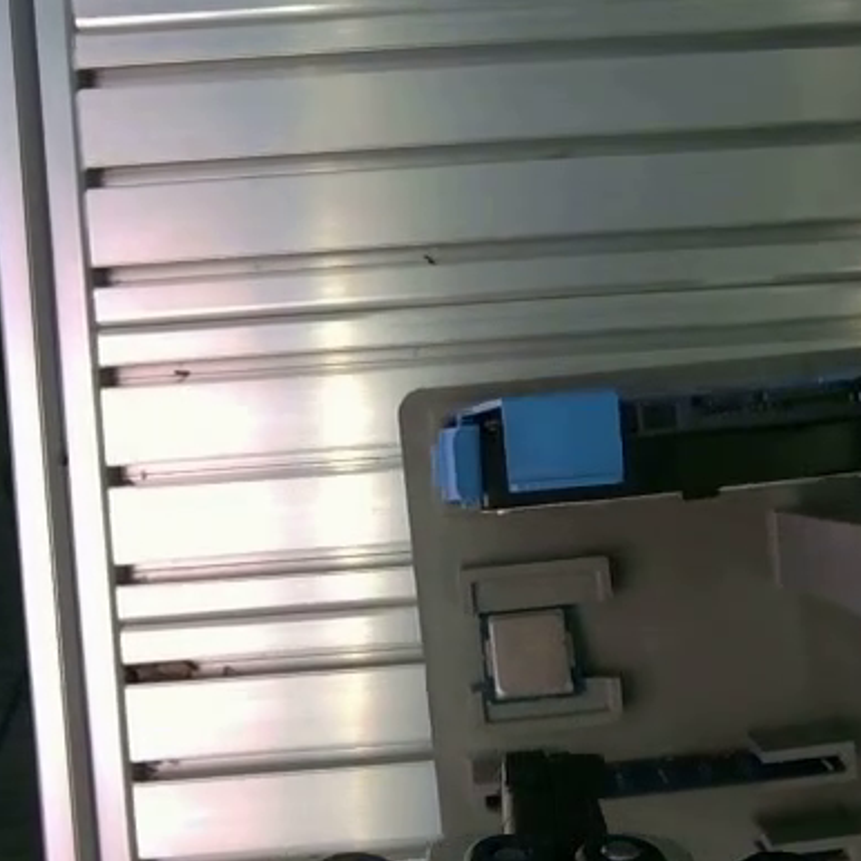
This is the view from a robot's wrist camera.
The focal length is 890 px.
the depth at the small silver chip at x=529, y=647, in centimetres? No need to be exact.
Roughly 34 cm
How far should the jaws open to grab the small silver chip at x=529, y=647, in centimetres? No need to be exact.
Roughly 3 cm
